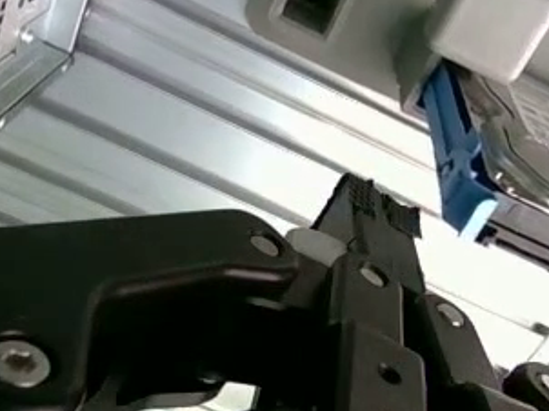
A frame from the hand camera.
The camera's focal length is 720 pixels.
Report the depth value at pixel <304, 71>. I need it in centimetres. about 36 centimetres
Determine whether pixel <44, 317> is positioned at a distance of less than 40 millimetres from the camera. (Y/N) N
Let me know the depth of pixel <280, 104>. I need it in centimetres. about 37 centimetres
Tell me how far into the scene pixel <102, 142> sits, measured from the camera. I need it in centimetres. about 39 centimetres
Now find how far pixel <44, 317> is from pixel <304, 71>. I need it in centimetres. about 30 centimetres
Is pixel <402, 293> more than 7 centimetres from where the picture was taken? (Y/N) Y
